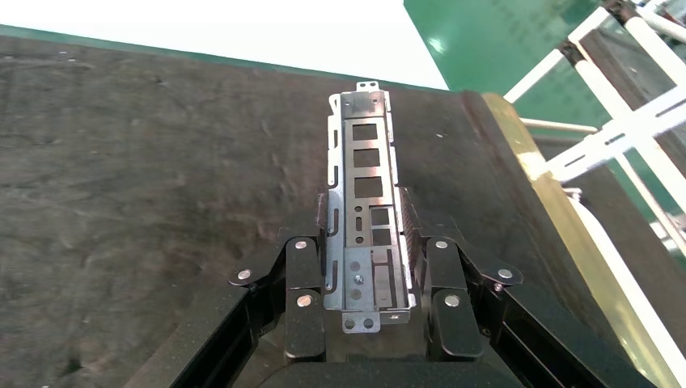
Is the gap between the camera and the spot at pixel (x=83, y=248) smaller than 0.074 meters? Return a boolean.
False
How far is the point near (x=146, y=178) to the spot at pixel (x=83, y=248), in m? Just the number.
0.042
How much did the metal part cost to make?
The photo can't show that.
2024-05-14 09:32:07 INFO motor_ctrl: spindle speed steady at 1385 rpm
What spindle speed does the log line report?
1385 rpm
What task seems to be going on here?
The gripper seems to be picking up or placing a long metal bracket on a dark work surface.
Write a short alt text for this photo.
A two-fingered black gripper holds a long, slotted metal part above a dark, worn surface.
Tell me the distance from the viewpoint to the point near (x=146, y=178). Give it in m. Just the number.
0.170
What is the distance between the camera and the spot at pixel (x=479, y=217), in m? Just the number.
0.259
